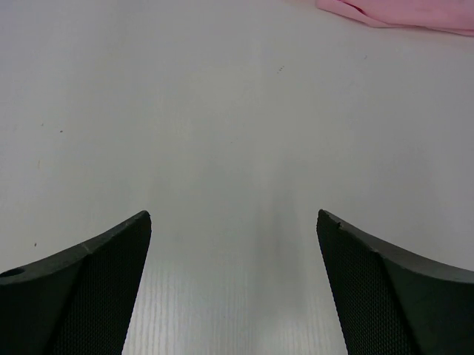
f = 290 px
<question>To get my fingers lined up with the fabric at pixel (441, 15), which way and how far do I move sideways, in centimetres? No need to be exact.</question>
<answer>Should be 26cm to the right.</answer>
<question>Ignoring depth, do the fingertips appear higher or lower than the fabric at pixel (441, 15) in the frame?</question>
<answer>In the frame, the fingertips appear lower than the fabric at pixel (441, 15).</answer>
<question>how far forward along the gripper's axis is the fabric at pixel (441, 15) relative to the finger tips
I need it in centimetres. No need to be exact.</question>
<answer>30cm in the pointing direction.</answer>
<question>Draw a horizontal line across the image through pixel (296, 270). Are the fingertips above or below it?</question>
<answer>In the image, the fingertips are above pixel (296, 270).</answer>
